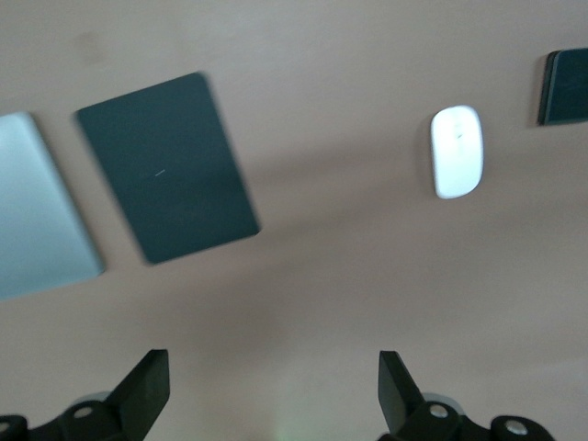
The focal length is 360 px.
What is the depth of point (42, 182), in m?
0.424
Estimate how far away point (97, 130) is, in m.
0.417
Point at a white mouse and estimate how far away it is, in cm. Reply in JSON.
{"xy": [456, 128], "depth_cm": 43.0}
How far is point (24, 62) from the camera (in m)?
0.388
